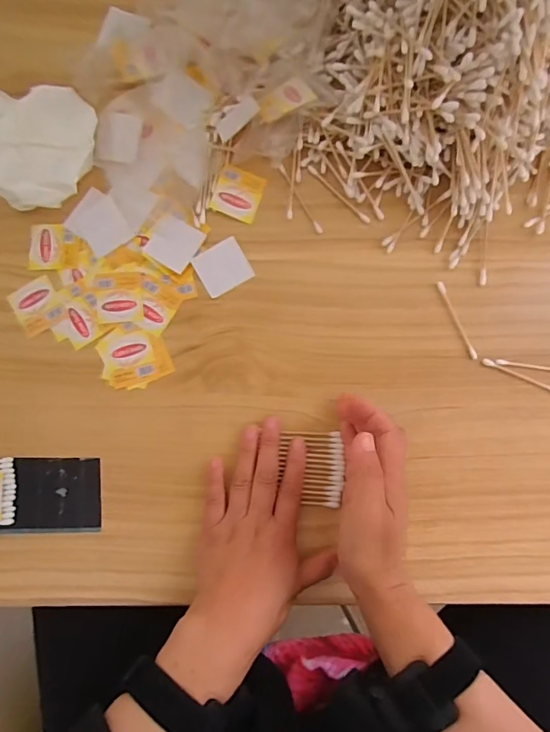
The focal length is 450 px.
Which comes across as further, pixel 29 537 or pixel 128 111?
pixel 128 111

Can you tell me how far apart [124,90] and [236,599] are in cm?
41.2

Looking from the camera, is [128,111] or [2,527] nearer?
[2,527]

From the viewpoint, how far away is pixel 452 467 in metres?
0.361

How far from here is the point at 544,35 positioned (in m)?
0.349

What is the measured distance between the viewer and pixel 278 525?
330mm

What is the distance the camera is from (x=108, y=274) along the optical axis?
0.389m

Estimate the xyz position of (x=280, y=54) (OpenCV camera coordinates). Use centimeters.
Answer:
(0.4, -25.7, 41.5)

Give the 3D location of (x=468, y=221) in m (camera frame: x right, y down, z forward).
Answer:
(0.162, -0.118, 0.401)

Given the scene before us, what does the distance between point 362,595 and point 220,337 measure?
22.7 cm

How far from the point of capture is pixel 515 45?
340 mm

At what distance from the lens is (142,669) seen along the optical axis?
260 millimetres

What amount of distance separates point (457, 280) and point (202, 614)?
1.093ft

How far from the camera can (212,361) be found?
1.246ft

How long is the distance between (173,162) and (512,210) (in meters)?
0.295

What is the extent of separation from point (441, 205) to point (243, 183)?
0.170 metres

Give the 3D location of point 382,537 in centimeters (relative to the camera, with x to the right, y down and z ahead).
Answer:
(6.8, 11.1, 27.7)

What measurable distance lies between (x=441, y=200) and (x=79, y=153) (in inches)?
11.78

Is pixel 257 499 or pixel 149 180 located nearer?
pixel 257 499

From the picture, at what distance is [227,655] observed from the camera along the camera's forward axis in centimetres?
26.5

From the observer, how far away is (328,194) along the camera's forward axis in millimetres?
410
